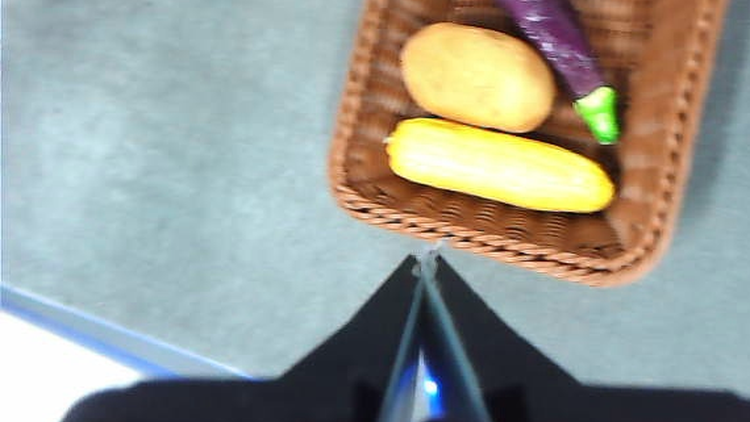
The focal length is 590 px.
> Once the photo is flipped top to bottom, which side of the frame holds the yellow corn cob, left or right?
right
> If each half of the frame held a separate inventory, which half's inventory, left or right, would contain the yellow corn cob?
right
> Cropping away the lower part of the picture bit by bit, which of the orange-brown potato or the yellow corn cob is the last to remain?
the orange-brown potato
> Compared with the right side of the image, does the left side show less or more of the wicker basket at (684, 37)?
less
